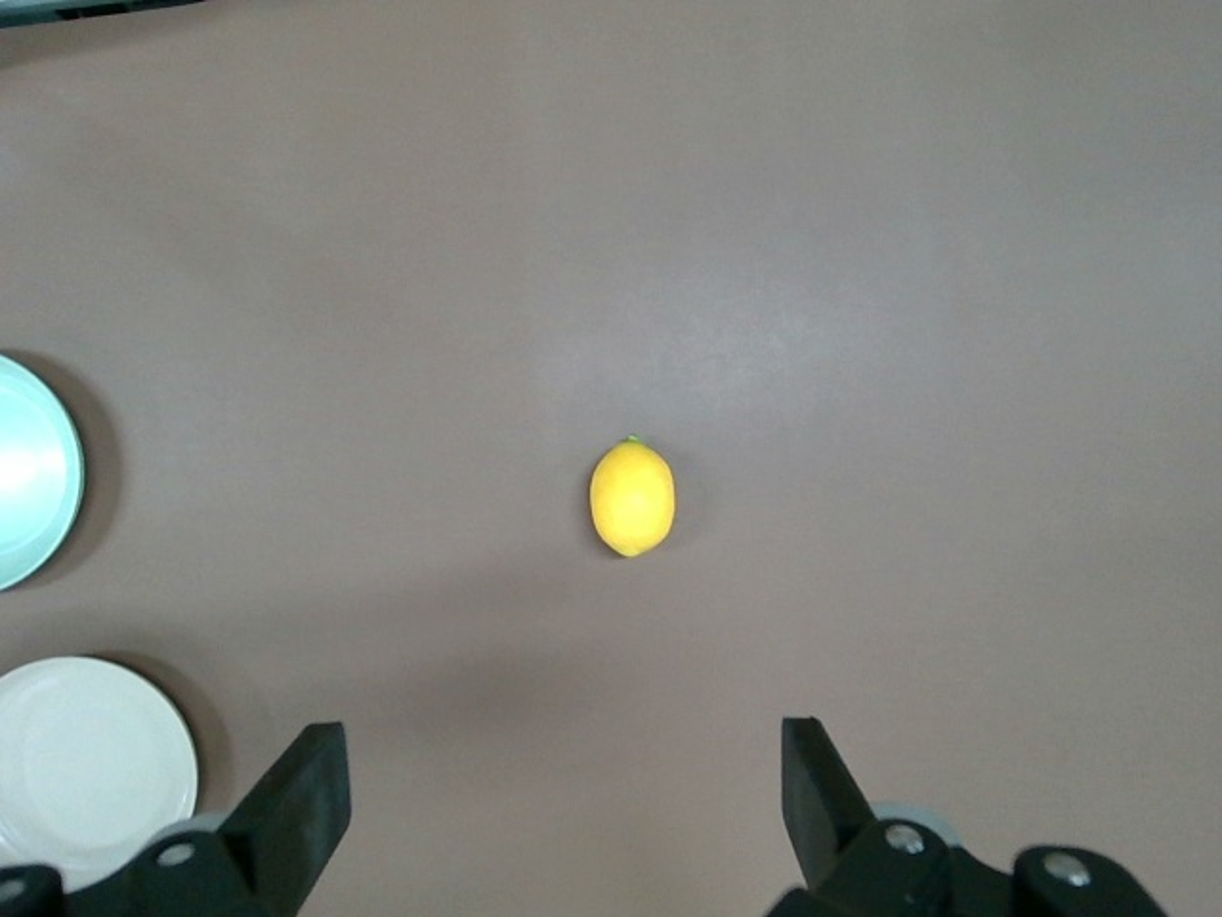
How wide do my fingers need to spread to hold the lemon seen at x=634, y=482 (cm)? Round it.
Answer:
about 6 cm
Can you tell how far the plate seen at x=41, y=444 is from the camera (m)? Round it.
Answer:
about 0.60 m
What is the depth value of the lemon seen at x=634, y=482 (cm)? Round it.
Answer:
about 55 cm
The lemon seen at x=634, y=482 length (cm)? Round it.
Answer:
about 9 cm
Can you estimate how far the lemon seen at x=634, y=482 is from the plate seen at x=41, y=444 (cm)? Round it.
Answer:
about 49 cm
